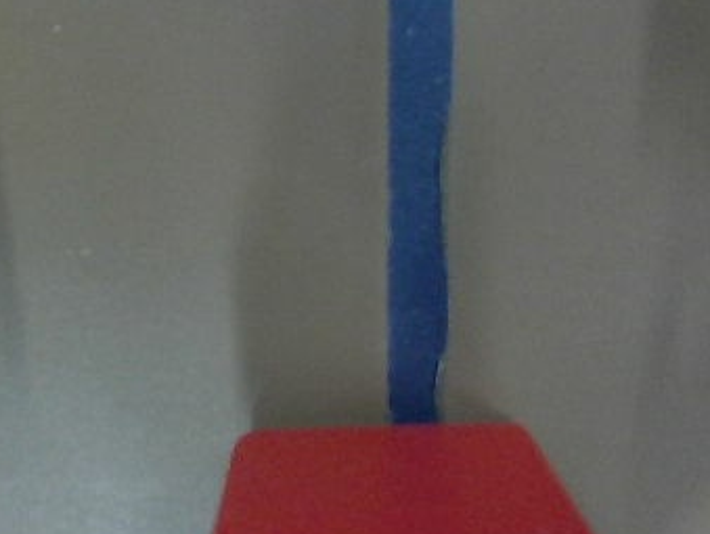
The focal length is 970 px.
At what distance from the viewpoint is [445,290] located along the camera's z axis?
16.0 centimetres

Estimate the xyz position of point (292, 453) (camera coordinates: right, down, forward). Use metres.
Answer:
(-0.010, 0.030, 0.155)

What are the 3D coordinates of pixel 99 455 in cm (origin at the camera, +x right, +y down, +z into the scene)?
(-4.5, 3.3, 16.8)

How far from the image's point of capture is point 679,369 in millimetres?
161

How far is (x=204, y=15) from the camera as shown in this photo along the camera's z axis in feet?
0.504

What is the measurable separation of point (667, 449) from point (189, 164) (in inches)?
3.62

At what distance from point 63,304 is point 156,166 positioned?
29 millimetres

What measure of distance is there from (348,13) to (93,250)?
0.186 ft

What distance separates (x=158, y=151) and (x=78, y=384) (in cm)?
4.3

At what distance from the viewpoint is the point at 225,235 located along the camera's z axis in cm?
16.0

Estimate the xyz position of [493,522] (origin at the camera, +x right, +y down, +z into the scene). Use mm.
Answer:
(18, 34, 129)

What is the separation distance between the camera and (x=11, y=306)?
0.536 feet

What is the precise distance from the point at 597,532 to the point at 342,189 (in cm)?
7.3

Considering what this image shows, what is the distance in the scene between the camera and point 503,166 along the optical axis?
0.156m

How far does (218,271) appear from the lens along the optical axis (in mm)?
161

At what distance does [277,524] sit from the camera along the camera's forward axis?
0.130 m

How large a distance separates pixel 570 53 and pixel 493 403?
0.058 m

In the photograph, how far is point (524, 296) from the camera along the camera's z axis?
160 millimetres
